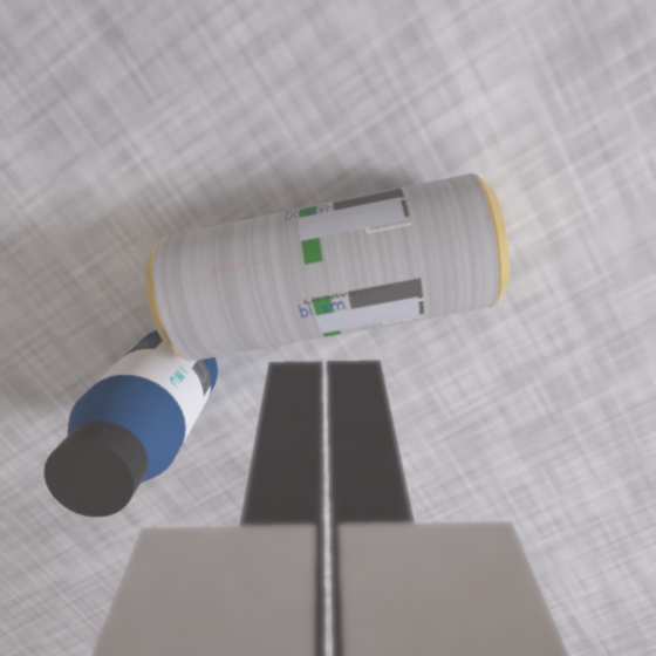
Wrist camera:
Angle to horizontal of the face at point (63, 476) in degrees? 0 deg
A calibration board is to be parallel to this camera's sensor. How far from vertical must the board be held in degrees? 70 deg
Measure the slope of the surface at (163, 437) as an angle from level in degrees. 66 deg
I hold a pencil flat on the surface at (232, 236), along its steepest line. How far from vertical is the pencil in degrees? 29 deg
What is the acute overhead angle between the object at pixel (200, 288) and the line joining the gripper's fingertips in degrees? 11 deg
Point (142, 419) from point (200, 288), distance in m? 0.051 m
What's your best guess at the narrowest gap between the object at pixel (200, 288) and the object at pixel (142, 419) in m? 0.004 m
